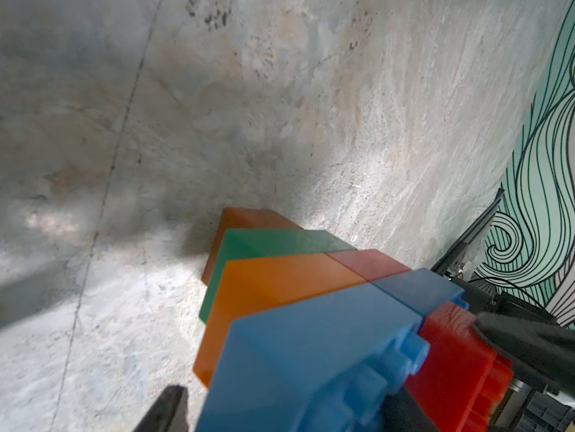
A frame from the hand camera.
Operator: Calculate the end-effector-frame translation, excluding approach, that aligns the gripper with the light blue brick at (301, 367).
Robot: right by 0.004 metres and up by 0.031 metres
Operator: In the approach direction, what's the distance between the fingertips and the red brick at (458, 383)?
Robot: about 0.005 metres
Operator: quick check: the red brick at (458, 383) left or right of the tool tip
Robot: right
